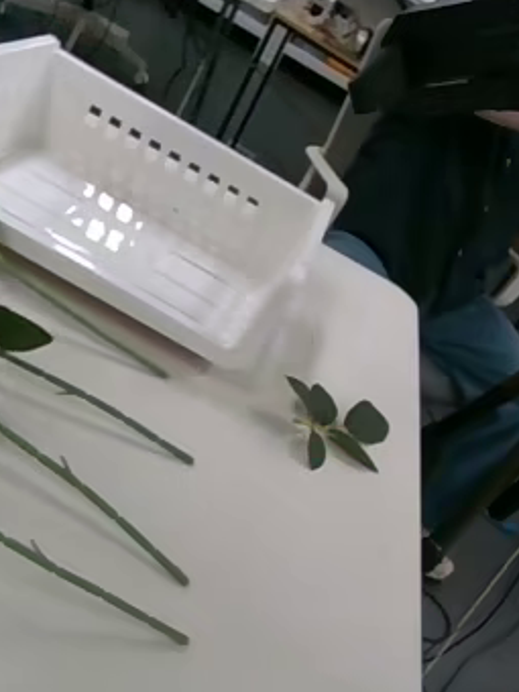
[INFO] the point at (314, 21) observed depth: 115.1 inches.
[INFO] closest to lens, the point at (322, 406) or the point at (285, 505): The point at (285, 505).
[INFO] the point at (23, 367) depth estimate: 24.4 inches.
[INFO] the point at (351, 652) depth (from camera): 21.2 inches.
